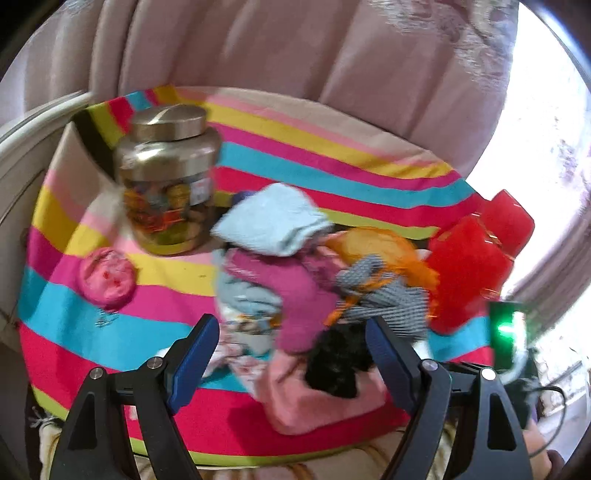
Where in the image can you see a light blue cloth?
(272, 222)
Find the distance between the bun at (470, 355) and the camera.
Not in this picture.
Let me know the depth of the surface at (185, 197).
7.9 in.
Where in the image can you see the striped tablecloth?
(111, 340)
